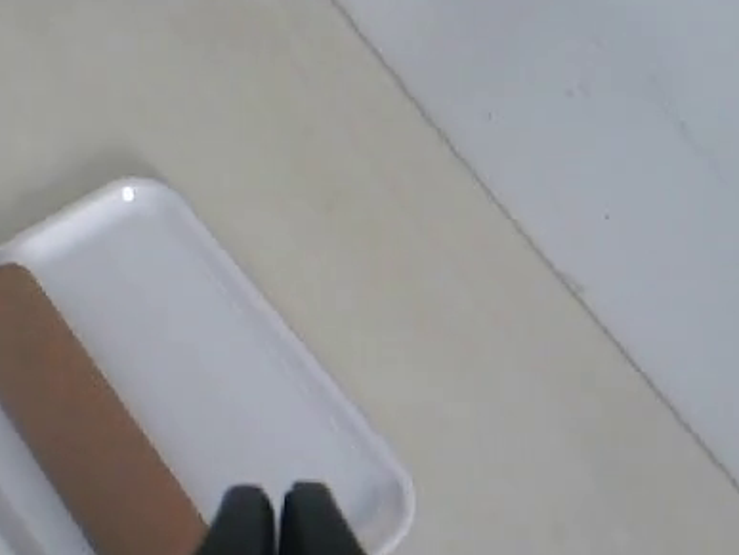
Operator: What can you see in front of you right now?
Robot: I see a white tray with a flat-looking brown strip in it on a beige surface, a pale bluish-white area beyond a thin dark line, and my dark gripper tips at the bottom.
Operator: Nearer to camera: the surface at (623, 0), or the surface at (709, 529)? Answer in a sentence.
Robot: Pretty sure it's the surface at (623, 0).
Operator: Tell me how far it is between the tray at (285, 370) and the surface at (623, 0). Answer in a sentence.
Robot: The distance is about 26.1 cm.
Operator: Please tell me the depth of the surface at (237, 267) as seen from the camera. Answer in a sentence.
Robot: It's about 55.3 cm away.
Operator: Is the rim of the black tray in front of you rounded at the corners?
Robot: The tray is white rather than black, and its corners are rounded.
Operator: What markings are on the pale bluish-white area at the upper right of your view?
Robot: A few small dark specks
